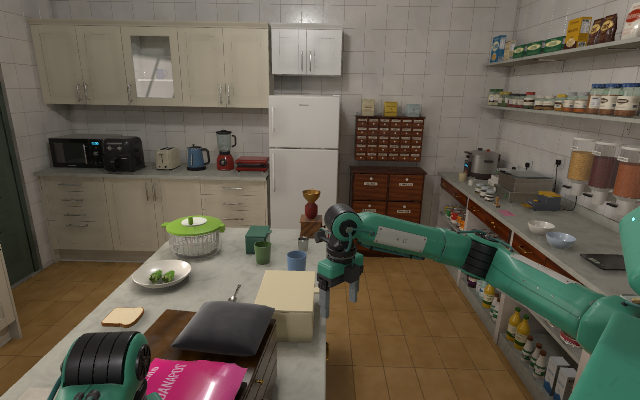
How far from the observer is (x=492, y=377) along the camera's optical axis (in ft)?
7.505

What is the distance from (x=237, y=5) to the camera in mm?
3510

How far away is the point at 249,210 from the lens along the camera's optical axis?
11.350 feet

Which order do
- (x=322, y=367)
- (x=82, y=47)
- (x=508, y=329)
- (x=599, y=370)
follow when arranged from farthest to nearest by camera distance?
(x=82, y=47) > (x=508, y=329) > (x=322, y=367) > (x=599, y=370)

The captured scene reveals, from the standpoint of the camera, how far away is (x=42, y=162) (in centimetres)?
347.9

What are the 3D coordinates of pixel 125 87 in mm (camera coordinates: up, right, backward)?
(1027, -1776, -3417)

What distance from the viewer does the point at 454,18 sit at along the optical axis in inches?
137.92

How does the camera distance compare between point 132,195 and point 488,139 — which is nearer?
point 132,195

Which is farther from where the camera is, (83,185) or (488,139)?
(488,139)

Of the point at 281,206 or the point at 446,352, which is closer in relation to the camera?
the point at 446,352

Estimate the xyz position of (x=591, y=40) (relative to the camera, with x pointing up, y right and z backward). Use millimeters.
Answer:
(928, 1579, -2177)

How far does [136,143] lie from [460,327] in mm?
3158

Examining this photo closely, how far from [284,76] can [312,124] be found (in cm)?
81.8

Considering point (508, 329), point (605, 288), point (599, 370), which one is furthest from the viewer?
point (508, 329)

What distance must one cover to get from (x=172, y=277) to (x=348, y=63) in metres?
2.794

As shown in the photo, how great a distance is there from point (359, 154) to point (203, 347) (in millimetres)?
3056

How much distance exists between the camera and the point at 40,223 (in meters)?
3.474

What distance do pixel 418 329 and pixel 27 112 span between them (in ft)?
12.323

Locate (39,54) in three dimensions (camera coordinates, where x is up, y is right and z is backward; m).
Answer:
(1.303, -2.512, -3.352)

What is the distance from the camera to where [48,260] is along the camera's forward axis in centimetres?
358.5

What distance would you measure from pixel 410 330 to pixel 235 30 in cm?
285.2

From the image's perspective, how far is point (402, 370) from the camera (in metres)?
2.331

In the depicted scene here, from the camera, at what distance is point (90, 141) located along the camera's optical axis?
11.307 ft
